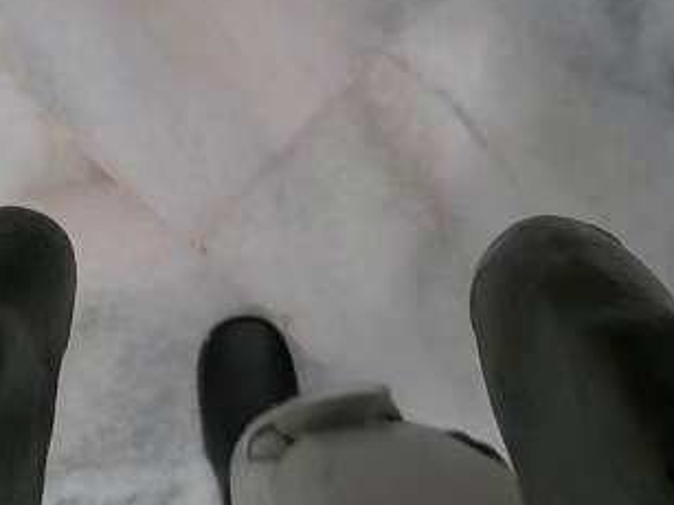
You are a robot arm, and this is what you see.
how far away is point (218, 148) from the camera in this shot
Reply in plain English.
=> The camera is 629 millimeters from point (218, 148).
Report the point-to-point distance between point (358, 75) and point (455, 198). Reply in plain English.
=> About 112 millimeters apart.
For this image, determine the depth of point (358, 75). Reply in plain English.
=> Around 645 millimeters.
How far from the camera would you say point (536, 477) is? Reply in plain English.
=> I'd estimate 92 millimeters.
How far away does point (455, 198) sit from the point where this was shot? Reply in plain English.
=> I'd say 660 millimeters.
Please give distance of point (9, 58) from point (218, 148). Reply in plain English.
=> 159 millimeters
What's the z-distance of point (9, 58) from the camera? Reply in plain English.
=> 601 millimeters.
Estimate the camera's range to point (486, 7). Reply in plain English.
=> I'd estimate 662 millimeters.
